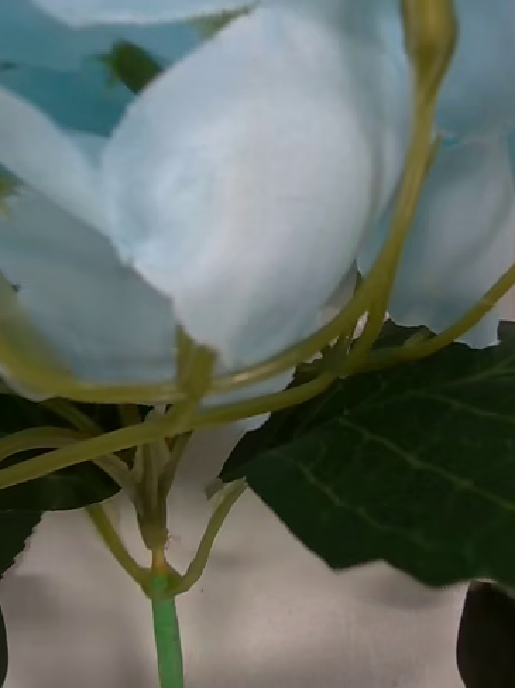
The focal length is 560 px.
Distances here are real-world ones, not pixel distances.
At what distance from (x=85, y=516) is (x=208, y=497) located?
24 mm

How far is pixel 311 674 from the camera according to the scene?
11.5 cm

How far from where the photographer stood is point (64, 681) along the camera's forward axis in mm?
112

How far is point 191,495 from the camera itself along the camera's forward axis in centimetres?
10.8

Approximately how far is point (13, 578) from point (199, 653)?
4.0 centimetres

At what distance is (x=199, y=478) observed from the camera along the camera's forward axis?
107 mm

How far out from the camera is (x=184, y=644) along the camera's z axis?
0.113m

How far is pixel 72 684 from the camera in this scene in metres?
0.113

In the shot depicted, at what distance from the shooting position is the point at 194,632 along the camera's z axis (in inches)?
4.42

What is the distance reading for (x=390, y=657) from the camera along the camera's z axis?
0.116 meters

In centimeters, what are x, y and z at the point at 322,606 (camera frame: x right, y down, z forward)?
(1.3, 5.2, 11.3)

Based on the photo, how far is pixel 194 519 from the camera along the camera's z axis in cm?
10.9

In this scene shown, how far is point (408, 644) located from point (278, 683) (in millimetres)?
28

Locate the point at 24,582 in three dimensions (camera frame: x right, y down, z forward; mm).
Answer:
(-46, 48, 109)

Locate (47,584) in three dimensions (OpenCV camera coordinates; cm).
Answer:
(-4.2, 4.8, 10.9)

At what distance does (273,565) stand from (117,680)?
0.040 meters
